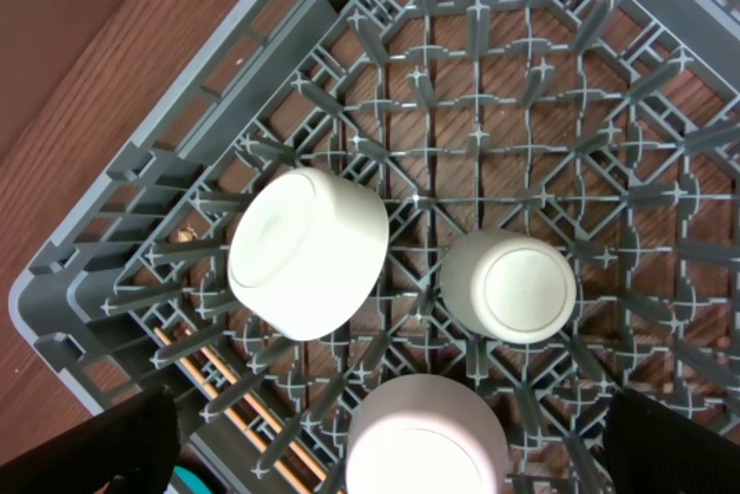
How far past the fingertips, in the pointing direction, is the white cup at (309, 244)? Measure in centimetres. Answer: About 16.7 centimetres, forward only.
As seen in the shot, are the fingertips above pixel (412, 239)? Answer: No.
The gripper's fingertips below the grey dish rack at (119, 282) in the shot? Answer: Yes.
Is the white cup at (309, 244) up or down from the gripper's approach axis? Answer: Shift down.
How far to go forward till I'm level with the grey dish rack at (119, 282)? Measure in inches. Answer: 11.0 inches more.
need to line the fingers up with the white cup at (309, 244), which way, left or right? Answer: Going by the photo, left.
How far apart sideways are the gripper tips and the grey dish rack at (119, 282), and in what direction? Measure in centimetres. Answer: Something like 24.6 centimetres left.
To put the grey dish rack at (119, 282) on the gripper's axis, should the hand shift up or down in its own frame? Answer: You'd move down.
